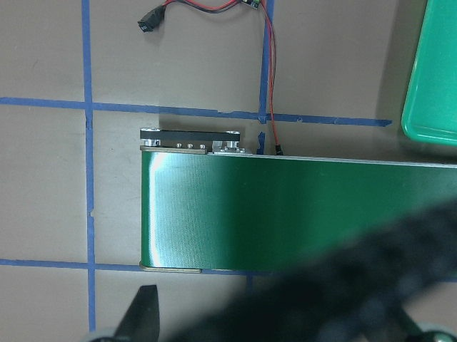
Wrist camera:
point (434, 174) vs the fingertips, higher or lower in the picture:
higher
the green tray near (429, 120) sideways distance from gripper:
27.2 centimetres right
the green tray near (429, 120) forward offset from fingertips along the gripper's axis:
32.2 centimetres
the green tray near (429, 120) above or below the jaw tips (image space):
above
